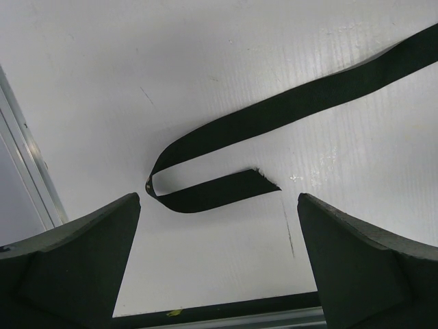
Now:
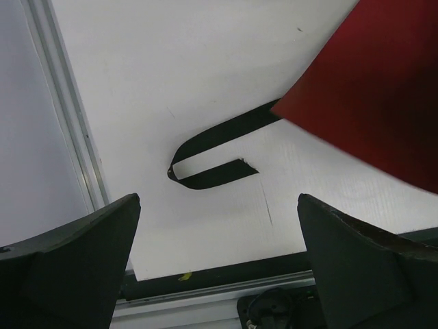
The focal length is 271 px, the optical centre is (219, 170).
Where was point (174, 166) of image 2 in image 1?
[154, 176]
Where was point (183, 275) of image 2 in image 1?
[171, 312]
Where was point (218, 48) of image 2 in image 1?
out of view
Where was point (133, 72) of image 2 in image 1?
[82, 27]
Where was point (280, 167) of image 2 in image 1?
[312, 182]
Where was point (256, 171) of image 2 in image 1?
[277, 188]
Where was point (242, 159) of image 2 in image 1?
[257, 169]
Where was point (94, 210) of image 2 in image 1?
[48, 226]
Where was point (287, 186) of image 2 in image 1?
hidden
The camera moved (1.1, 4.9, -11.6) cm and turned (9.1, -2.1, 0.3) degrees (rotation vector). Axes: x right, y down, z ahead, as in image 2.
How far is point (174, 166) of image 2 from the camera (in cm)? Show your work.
Same point in image 1: (154, 176)
Lens distortion: small
Corrected for the turn = (154, 176) rotated by (-9.1, 2.1, -0.3) degrees = (164, 220)
Disparity in y = 220 − 166 = 54 px
Pixels from centre = 220 − 170 = 50 px
Depth = (focal length × move down − pixels from centre × move ahead) ÷ disparity = (271 × 4.9 − 50 × (-11.6)) ÷ 54 = (1327.9 − (-580)) ÷ 54 = 1907.9 ÷ 54 = 35.3 cm
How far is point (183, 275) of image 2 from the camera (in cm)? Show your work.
Same point in image 1: (171, 312)
Lens distortion: small
Corrected for the turn = (171, 312) rotated by (-9.1, 2.1, -0.3) degrees = (178, 372)
Disparity in y = 372 − 275 = 97 px
Pixels from centre = 372 − 170 = 202 px
Depth = (focal length × move down − pixels from centre × move ahead) ÷ disparity = (271 × 4.9 − 202 × (-11.6)) ÷ 97 = (1327.9 − (-2343.2)) ÷ 97 = 3671.1 ÷ 97 = 37.8 cm
